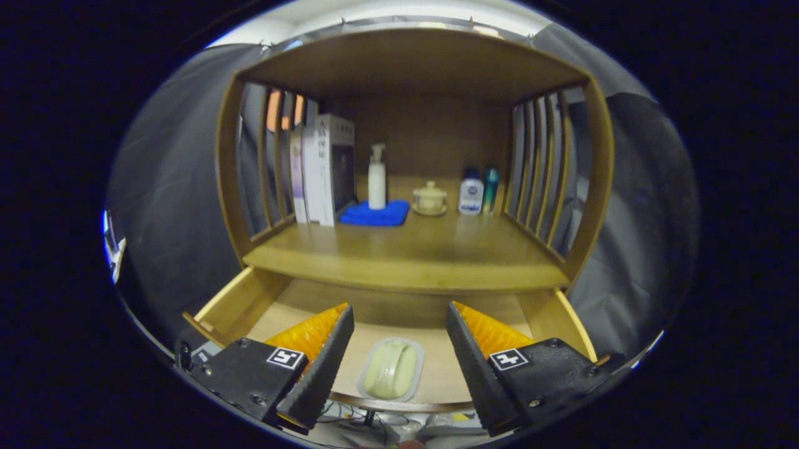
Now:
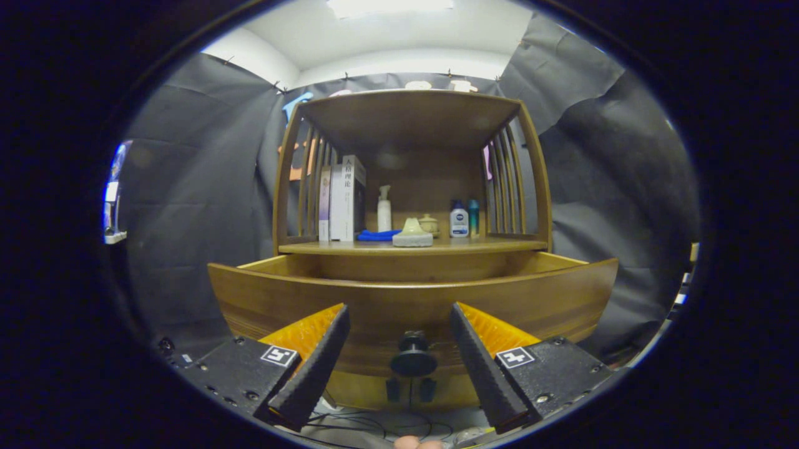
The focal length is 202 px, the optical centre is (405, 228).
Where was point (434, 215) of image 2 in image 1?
[440, 183]
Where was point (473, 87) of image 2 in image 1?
[500, 36]
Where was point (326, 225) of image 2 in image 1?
[302, 204]
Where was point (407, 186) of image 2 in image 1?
[409, 145]
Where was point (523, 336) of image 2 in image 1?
on the gripper
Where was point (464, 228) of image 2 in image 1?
[476, 204]
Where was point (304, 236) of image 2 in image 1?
[275, 226]
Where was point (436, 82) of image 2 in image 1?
[453, 25]
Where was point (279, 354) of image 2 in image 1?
on the gripper
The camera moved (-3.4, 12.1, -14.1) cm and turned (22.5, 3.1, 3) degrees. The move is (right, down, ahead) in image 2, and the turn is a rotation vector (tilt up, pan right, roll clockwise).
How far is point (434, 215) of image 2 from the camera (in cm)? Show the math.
In image 1: (440, 183)
Lens distortion: too large to triangulate
Depth by eye ≈ 68.3 cm
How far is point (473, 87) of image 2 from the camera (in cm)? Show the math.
In image 1: (500, 36)
Lens distortion: too large to triangulate
Depth by eye ≈ 97.7 cm
